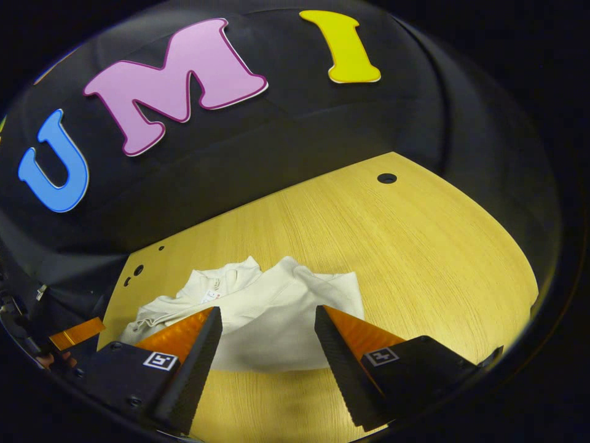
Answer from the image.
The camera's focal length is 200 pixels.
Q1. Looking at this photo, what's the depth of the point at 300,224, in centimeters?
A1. I'd estimate 46 cm.

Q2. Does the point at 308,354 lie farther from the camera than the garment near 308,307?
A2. nope

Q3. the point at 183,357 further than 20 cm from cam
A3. nope

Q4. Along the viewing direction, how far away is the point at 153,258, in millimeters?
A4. Its depth is about 524 mm.

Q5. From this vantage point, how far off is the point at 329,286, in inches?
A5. It's roughly 12 in from the lens.

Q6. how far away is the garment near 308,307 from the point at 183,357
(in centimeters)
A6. They're about 22 cm apart.

